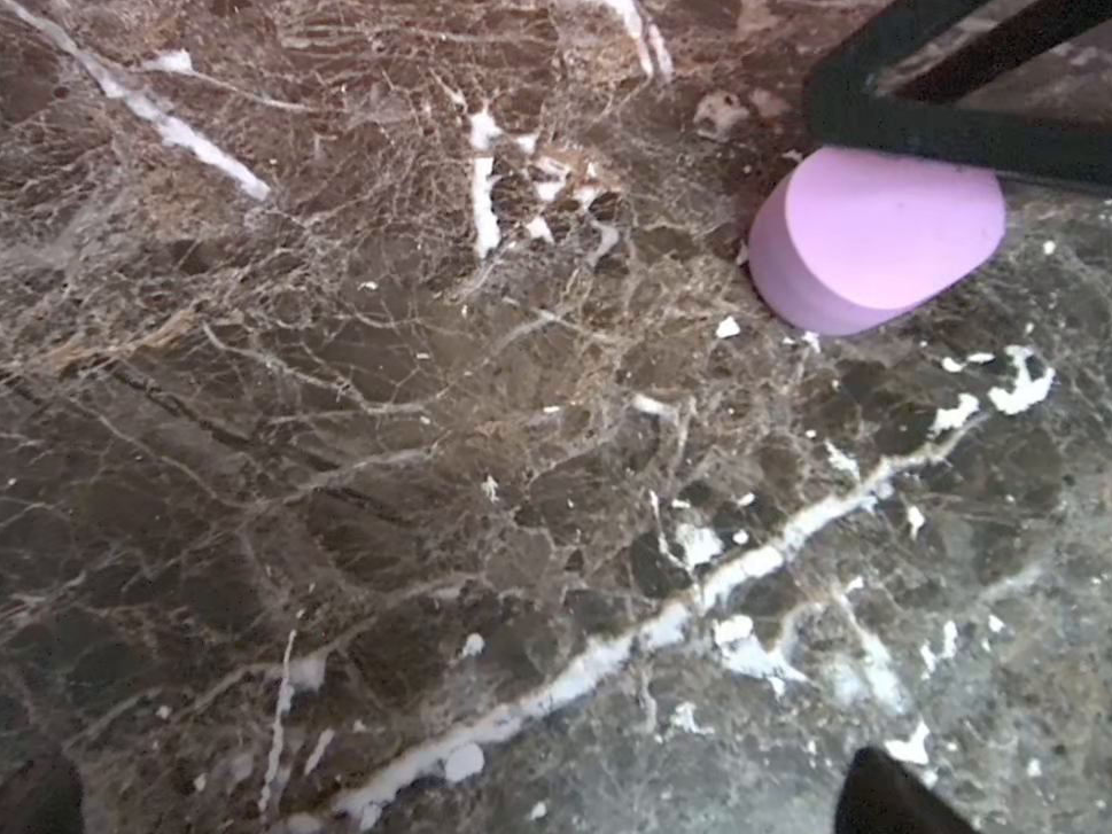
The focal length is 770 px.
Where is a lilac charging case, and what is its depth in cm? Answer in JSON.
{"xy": [868, 228], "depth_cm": 17.6}
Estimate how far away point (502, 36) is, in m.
0.211
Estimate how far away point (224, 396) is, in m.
0.172
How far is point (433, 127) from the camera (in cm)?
19.9
